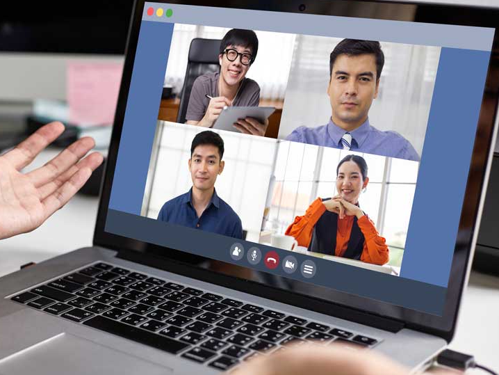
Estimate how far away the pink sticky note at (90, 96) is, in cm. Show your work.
Endpoints: (94, 60), (94, 126)
Actual size ~ 12.9 cm
Size in pixels = 126 - 60 = 66 px
Focal length ~ 640 px
Distance from the camera = focal length * actual size / size in pixels = 640 * 12.9 / 66 = 125.1 cm
